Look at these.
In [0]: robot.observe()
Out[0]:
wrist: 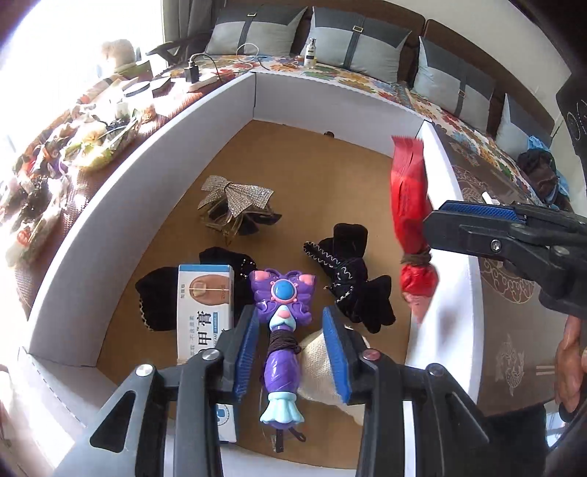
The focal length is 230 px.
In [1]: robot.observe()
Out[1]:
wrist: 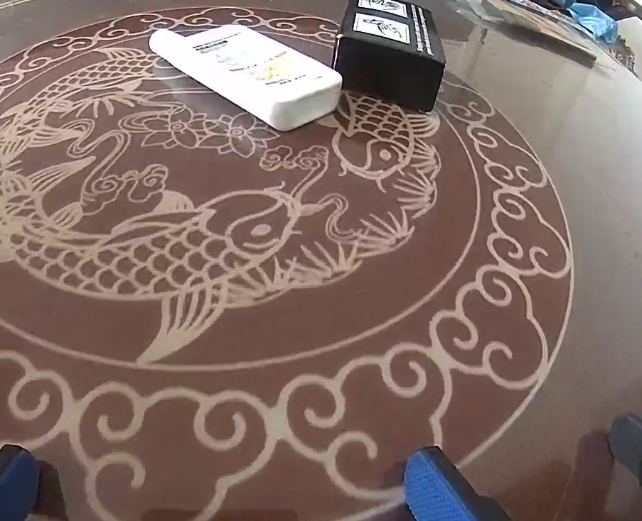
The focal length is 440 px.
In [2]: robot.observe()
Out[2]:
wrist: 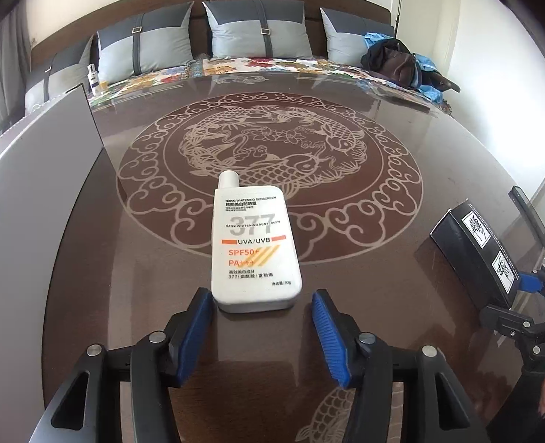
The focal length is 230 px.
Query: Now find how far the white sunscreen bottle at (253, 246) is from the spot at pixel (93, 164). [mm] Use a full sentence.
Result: The actual distance between the spot at pixel (93, 164) and the white sunscreen bottle at (253, 246) is close to 242 millimeters.
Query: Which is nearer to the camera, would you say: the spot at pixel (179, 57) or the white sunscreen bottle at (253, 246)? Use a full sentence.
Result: Comparing how far the spot at pixel (179, 57) and the white sunscreen bottle at (253, 246) are from the camera, the nearer is the white sunscreen bottle at (253, 246).
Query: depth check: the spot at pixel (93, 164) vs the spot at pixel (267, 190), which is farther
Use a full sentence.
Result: Between the spot at pixel (93, 164) and the spot at pixel (267, 190), the object deeper in the scene is the spot at pixel (93, 164).
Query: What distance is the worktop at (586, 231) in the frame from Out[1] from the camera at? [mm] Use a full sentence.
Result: The z-distance from the camera to the worktop at (586, 231) in the frame from Out[1] is 204 millimeters.
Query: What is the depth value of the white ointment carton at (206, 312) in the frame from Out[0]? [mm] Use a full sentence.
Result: The depth of the white ointment carton at (206, 312) in the frame from Out[0] is 149 millimeters.
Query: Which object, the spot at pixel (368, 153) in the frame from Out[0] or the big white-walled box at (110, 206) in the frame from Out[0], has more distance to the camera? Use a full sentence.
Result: Between the spot at pixel (368, 153) in the frame from Out[0] and the big white-walled box at (110, 206) in the frame from Out[0], the object deeper in the scene is the spot at pixel (368, 153) in the frame from Out[0].
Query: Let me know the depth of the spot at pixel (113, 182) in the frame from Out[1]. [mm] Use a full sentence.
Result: In camera coordinates, the spot at pixel (113, 182) in the frame from Out[1] has a depth of 159 millimeters.
